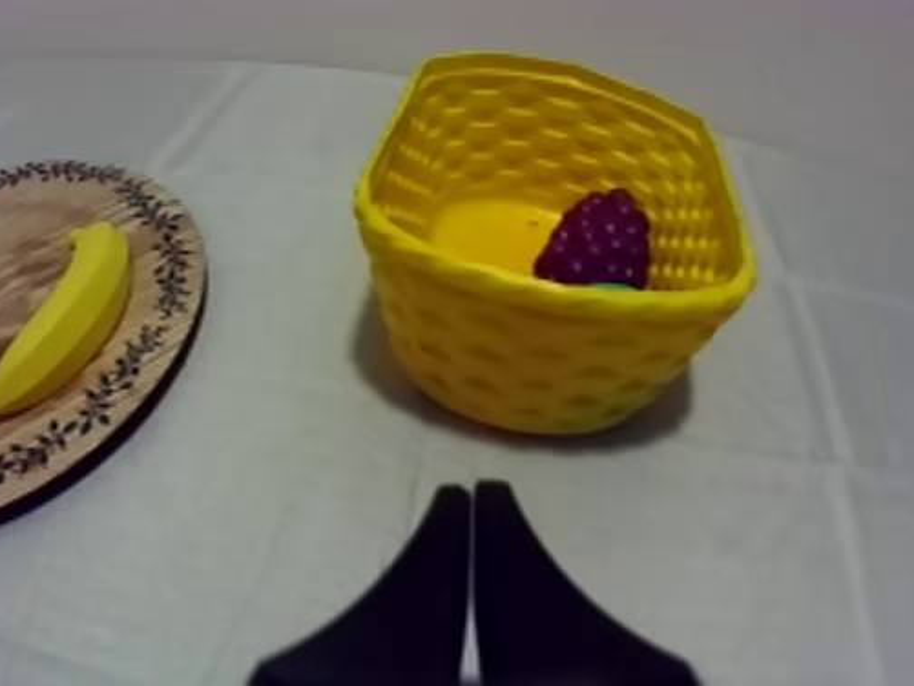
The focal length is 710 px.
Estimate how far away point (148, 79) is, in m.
0.553
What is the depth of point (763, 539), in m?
0.315
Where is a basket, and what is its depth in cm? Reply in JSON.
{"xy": [560, 347], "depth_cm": 27.9}
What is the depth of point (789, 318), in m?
0.440
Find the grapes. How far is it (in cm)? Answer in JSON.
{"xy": [597, 238], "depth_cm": 38.4}
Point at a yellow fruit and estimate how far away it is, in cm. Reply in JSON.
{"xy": [66, 329], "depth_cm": 30.2}
